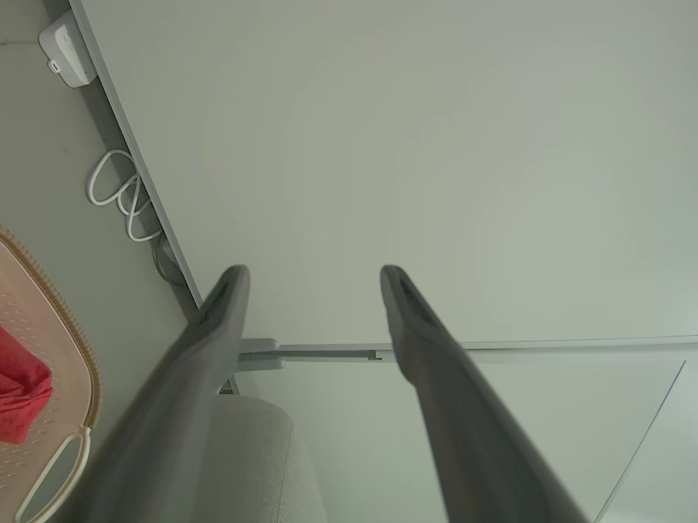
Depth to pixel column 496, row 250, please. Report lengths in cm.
73.3 centimetres
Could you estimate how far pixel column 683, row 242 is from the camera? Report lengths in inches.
27.6 inches
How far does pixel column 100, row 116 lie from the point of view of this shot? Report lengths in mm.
637 millimetres
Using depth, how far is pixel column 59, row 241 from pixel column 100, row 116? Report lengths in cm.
26.6 centimetres
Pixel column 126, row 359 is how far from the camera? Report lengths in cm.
68.8 centimetres
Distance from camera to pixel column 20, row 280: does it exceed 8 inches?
yes
